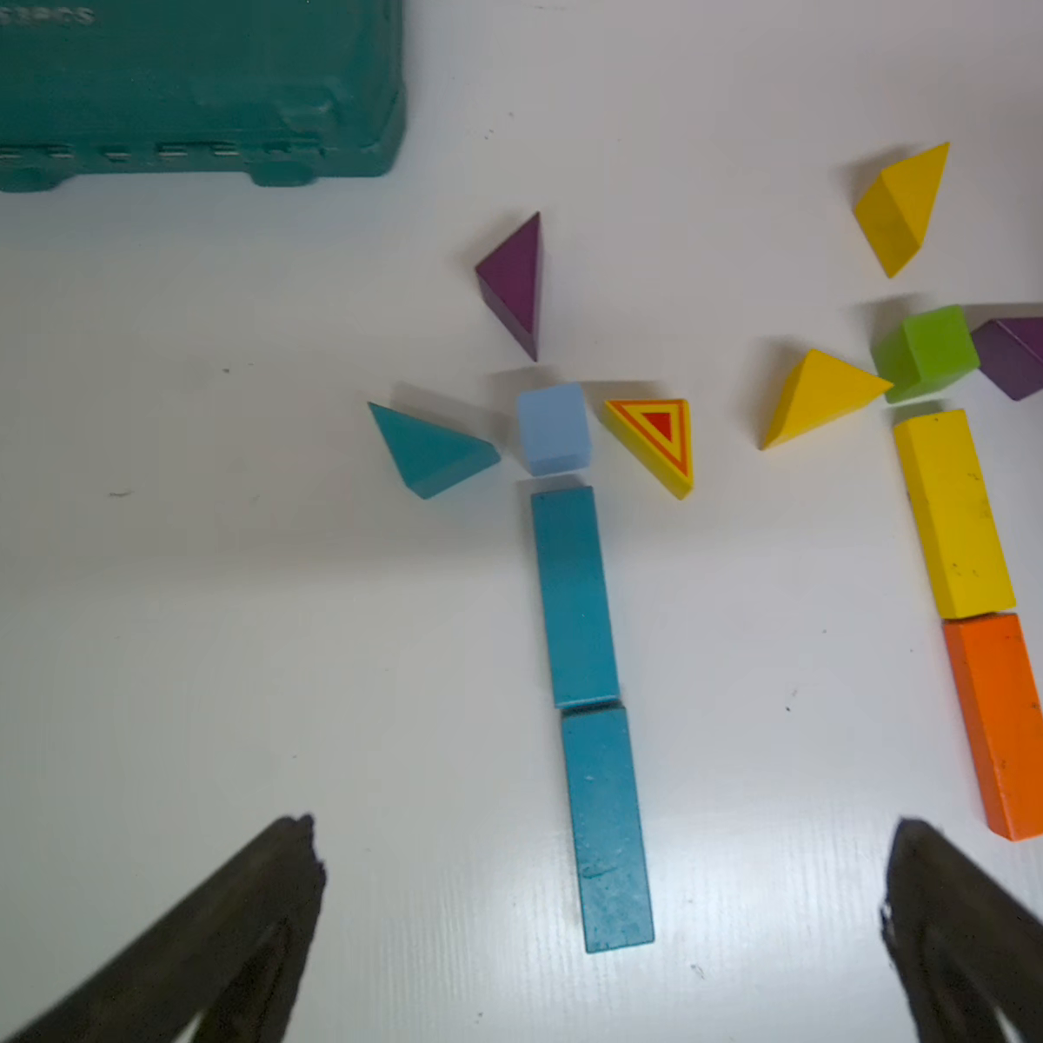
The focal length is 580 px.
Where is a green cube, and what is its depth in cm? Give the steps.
Location: (929, 346)
Edges: (912, 316), (936, 393)
Span in the image = sqrt((936 - 912)^2 + (393 - 316)^2) = 81 px
Physical span: about 3.5 cm
Depth = focal length * physical span / span in the image = 580 * 3.5 / 81 = 25.1 cm
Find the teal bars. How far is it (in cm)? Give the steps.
Location: (571, 594)
Edges: (541, 601), (607, 593)
Span in the image = sqrt((607 - 541)^2 + (601 - 593)^2) = 66 px
Physical span: about 2.9 cm
Depth = focal length * physical span / span in the image = 580 * 2.9 / 66 = 25.5 cm
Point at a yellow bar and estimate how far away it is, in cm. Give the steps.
Location: (953, 510)
Edges: (917, 524), (990, 506)
Span in the image = sqrt((990 - 917)^2 + (524 - 506)^2) = 75 px
Physical span: about 3.4 cm
Depth = focal length * physical span / span in the image = 580 * 3.4 / 75 = 26.3 cm
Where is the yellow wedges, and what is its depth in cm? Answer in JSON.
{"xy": [817, 398], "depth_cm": 26.4}
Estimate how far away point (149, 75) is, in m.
0.244
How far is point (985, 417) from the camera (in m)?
0.293
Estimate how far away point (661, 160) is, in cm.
30.6
